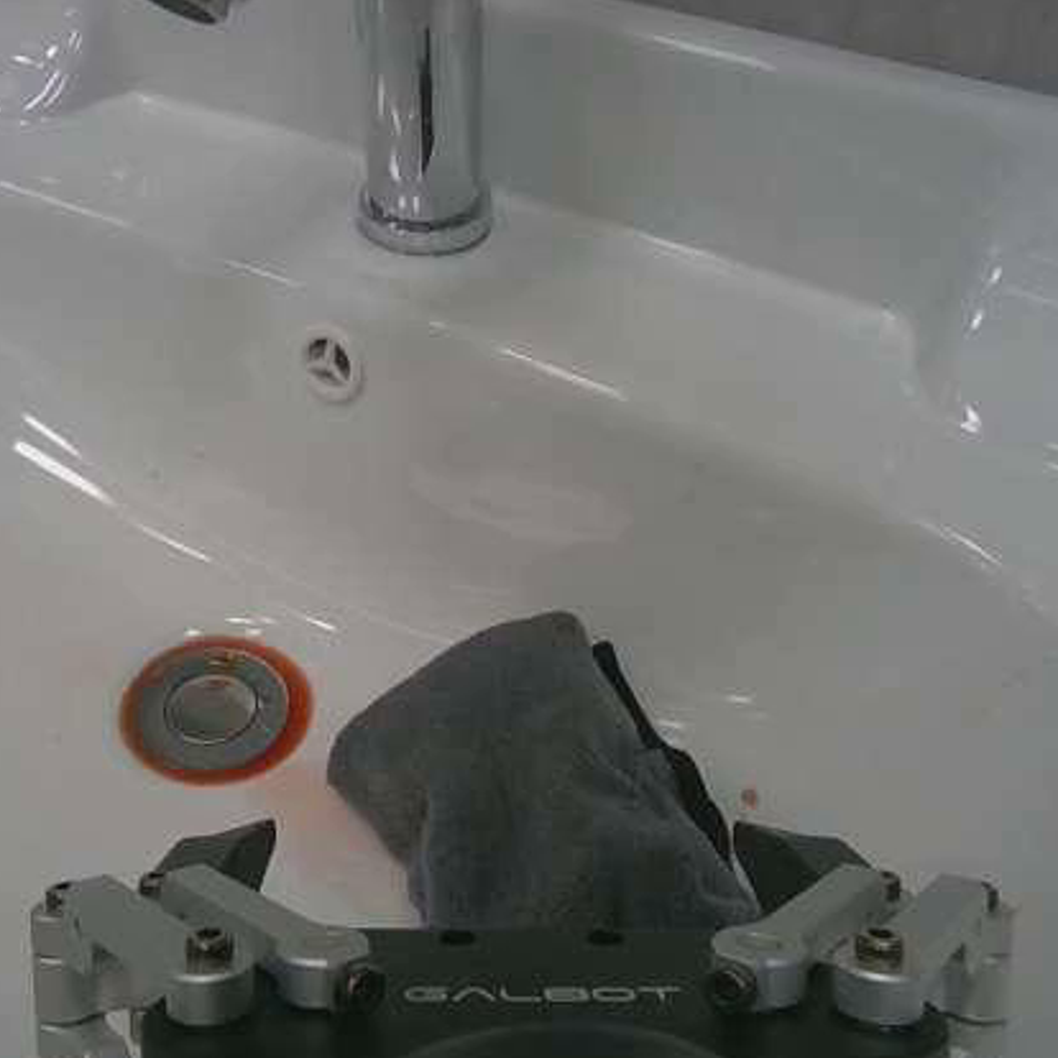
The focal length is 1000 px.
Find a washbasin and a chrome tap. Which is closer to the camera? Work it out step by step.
Washbasin: pixel (882, 433), depth: about 30.5 cm
Chrome tap: pixel (428, 203), depth: about 35.3 cm
Compare the depths: 30.5 < 35.3
Closer to the camera: washbasin
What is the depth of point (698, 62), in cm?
33.2
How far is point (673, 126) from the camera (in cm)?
34.5
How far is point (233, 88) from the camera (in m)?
0.42
